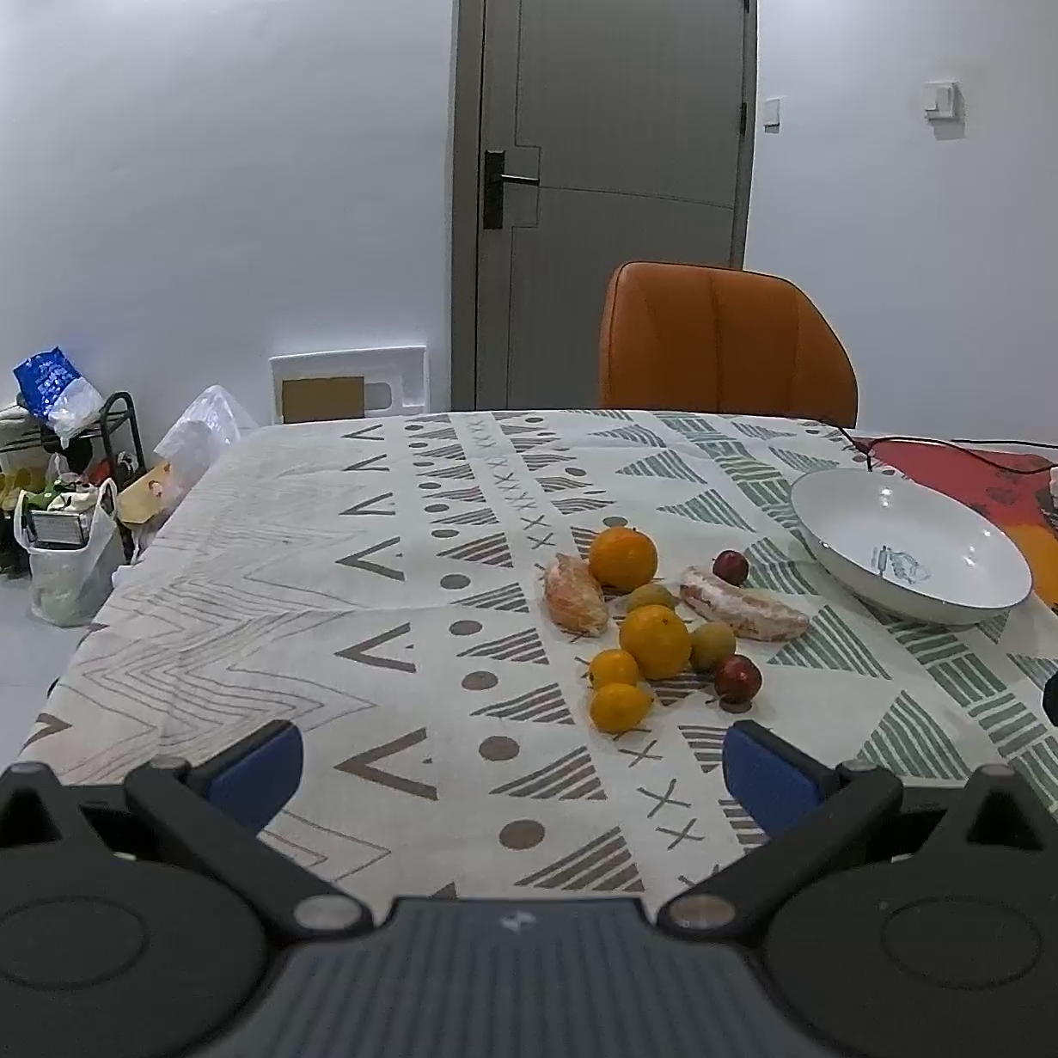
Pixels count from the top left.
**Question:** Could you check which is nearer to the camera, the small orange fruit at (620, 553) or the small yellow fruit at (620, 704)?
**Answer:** The small yellow fruit

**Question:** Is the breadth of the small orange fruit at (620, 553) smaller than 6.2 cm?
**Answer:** Yes

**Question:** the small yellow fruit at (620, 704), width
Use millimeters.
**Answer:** 26 mm

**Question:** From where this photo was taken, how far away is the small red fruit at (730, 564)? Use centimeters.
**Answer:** 39 cm

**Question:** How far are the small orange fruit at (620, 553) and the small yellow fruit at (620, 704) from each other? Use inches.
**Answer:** 5 in

